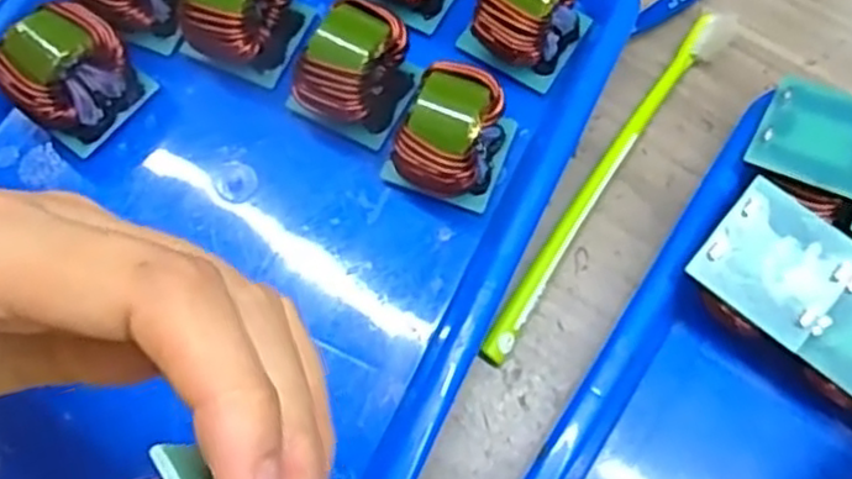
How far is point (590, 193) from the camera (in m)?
0.34
